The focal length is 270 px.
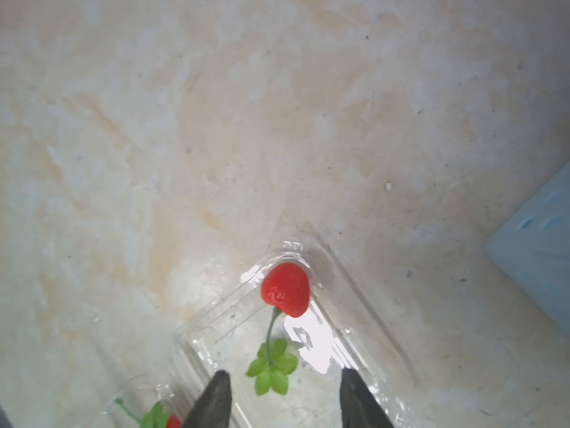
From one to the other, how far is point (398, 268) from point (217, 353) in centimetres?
11.6

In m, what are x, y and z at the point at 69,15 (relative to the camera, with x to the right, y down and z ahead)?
(-0.145, -0.125, 0.186)

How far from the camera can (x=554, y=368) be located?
0.13 metres

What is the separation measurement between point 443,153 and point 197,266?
0.499ft

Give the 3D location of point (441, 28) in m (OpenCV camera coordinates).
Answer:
(0.082, -0.090, 0.142)

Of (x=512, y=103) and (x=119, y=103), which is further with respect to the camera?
(x=119, y=103)

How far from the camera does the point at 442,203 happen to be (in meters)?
0.14

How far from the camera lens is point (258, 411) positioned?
0.532 feet

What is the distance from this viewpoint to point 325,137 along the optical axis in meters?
0.15

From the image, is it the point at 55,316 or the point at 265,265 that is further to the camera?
the point at 55,316

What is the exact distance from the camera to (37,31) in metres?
0.19

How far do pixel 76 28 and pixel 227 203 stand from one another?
6.04 inches

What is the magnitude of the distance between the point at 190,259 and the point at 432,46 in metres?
0.18

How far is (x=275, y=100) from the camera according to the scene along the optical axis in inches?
6.27

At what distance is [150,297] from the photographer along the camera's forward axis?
0.18 metres

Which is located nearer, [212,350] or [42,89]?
[212,350]

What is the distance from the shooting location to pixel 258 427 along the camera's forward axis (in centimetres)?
16.2

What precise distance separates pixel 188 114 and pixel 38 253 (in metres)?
0.14

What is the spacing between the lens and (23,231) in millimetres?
196

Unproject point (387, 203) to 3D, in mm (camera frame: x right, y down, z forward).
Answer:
(55, -5, 147)

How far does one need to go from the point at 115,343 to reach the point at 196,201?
105 millimetres
